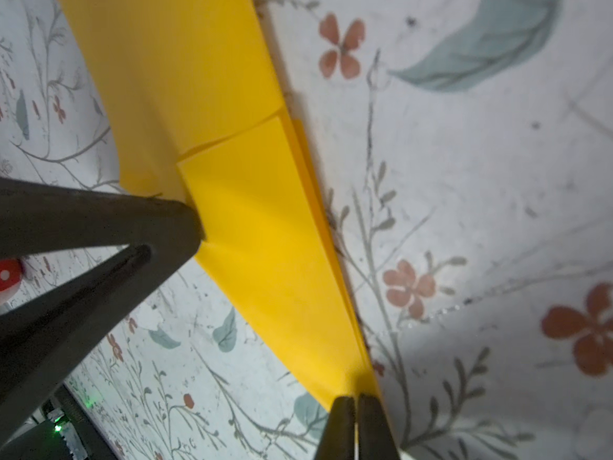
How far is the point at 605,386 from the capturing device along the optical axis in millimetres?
54

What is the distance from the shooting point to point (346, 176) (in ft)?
0.258

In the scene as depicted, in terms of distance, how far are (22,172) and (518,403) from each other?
304mm

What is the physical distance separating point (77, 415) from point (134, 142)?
1.069 ft

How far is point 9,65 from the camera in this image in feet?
0.698

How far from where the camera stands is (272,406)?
0.431ft

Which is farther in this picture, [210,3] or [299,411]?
[299,411]

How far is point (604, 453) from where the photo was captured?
0.187 ft

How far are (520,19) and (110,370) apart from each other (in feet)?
0.969

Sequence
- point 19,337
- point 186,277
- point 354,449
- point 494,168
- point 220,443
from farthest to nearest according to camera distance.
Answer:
point 220,443 > point 186,277 > point 19,337 > point 354,449 > point 494,168

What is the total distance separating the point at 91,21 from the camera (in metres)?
0.132

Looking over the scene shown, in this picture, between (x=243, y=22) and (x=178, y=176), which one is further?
(x=178, y=176)

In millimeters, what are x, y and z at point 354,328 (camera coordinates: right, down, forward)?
(13, 23, 89)

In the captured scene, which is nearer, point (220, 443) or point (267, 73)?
point (267, 73)

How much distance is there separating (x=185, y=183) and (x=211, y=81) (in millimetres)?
36

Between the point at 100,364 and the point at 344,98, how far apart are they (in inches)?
10.87

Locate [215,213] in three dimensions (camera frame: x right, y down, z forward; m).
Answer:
(-0.027, -0.005, 0.115)

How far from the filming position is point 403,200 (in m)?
0.070

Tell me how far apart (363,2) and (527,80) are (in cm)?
3.3

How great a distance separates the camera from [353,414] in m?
0.088

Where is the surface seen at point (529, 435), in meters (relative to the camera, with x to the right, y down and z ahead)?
(0.045, 0.039, 0.066)

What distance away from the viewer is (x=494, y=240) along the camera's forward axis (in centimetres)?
6.0

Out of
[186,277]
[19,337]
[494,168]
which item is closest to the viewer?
[494,168]
